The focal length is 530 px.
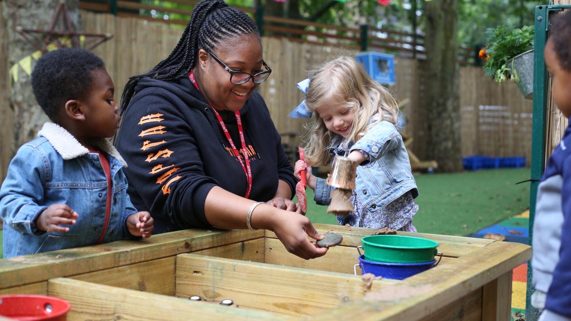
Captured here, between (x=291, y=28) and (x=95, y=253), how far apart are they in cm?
1051

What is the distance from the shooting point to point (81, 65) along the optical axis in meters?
1.78

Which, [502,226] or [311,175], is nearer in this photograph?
[311,175]

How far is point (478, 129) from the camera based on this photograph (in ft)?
48.2

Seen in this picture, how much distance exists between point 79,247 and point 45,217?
0.24 m

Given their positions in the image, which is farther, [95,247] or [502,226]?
[502,226]

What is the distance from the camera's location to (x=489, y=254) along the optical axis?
1724 millimetres

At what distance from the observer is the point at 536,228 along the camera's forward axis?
52.9 inches

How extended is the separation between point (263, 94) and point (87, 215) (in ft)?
26.6

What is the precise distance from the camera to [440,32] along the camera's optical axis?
39.3 ft

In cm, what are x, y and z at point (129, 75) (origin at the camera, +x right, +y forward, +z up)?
(-245, 835, 135)

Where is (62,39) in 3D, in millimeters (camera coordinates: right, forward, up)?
(-2326, 5520, 1261)

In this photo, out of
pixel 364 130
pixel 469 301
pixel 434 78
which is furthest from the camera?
pixel 434 78

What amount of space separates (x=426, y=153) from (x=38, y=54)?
9974 mm

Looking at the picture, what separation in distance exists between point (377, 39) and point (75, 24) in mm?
8284

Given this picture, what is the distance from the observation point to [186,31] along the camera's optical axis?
2.56 metres

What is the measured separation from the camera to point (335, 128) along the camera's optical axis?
8.64 feet

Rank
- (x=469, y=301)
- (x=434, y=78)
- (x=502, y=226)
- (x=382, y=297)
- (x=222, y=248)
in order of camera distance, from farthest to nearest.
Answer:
1. (x=434, y=78)
2. (x=502, y=226)
3. (x=222, y=248)
4. (x=469, y=301)
5. (x=382, y=297)

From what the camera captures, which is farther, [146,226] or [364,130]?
[364,130]

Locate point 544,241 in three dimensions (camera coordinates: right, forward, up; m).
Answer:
(0.65, 1.32, -0.20)

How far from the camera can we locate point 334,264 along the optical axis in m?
2.09

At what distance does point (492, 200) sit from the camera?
8070 millimetres

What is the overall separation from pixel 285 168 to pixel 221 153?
667 mm
